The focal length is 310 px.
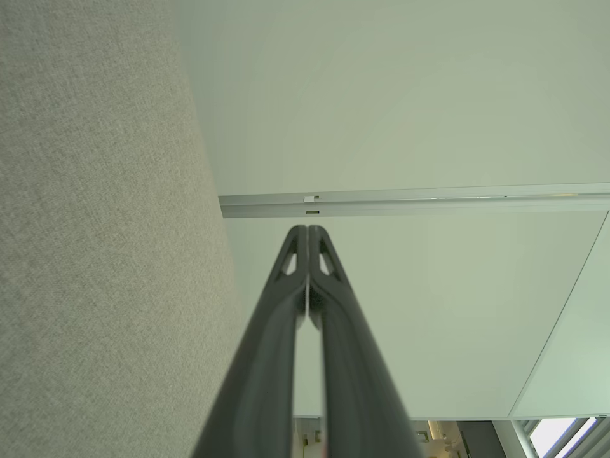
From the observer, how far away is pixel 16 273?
0.451 feet

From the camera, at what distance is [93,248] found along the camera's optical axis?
18.5cm

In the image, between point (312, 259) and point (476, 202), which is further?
point (476, 202)

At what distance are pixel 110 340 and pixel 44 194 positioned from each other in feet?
0.342

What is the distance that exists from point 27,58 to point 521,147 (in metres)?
0.822

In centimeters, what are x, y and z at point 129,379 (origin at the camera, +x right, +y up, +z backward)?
(-12.6, -10.9, -21.8)

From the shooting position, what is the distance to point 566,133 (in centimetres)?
65.8

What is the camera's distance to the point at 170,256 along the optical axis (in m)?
0.280

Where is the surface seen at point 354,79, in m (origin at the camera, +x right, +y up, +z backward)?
(0.100, 0.298, -0.607)

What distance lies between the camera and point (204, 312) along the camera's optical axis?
357 millimetres

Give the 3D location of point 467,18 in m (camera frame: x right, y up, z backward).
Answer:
(0.295, 0.383, -0.544)

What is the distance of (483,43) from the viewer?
56.7 cm

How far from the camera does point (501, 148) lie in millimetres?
681

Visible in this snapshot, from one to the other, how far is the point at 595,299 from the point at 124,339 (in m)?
1.248

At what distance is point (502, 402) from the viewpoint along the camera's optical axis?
123.4 cm

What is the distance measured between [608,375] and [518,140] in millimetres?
1048

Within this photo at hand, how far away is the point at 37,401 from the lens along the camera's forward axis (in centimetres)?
14.8

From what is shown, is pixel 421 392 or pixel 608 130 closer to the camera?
pixel 608 130

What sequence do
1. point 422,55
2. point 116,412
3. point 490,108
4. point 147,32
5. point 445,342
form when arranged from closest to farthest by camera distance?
point 116,412
point 147,32
point 422,55
point 490,108
point 445,342

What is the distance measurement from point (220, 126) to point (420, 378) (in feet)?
3.663

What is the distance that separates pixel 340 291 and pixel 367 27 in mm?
627

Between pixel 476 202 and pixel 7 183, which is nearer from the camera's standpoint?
pixel 7 183

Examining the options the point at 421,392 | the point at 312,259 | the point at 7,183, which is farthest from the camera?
the point at 421,392
